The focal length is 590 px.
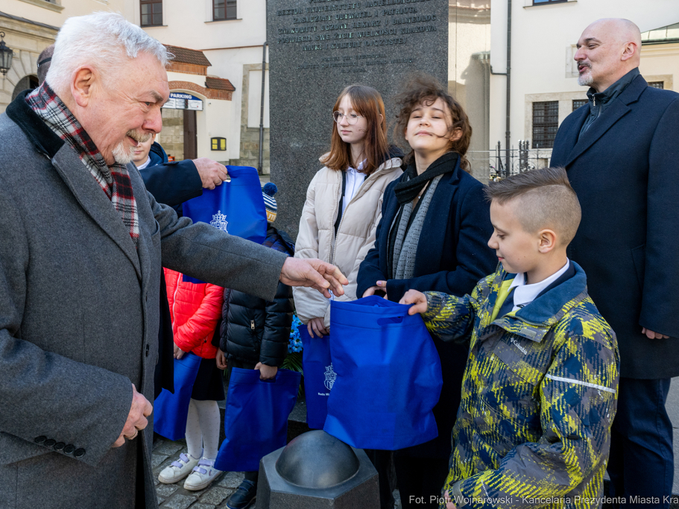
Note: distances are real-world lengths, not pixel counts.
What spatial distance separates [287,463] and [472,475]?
66 cm

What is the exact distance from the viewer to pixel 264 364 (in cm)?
305

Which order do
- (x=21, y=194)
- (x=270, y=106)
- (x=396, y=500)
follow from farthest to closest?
(x=270, y=106) > (x=396, y=500) > (x=21, y=194)

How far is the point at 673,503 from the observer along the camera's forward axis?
106 inches

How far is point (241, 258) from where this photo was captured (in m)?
2.19

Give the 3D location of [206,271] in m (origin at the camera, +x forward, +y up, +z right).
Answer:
(2.19, -0.06, -0.49)

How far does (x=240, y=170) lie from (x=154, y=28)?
24.0 m

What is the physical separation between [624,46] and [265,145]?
20.7m

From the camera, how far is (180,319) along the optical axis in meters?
3.36

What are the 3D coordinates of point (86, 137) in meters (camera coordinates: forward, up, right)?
(1.60, 0.32, -0.69)

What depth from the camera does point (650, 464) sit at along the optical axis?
7.95ft

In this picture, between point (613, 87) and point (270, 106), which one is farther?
point (270, 106)

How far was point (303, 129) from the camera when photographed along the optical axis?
504 centimetres

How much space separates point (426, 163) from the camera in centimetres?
263

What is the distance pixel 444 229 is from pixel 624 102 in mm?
987

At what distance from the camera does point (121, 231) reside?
5.28ft

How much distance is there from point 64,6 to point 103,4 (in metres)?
2.17

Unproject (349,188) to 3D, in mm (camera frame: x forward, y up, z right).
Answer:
(3274, 361, 57)

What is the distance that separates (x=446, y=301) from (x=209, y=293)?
1.59m

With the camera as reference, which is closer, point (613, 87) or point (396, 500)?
point (613, 87)

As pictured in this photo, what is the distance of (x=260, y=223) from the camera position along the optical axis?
3.05 m

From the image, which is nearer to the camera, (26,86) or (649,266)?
(649,266)

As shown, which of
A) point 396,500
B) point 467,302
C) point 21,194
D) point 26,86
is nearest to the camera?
point 21,194
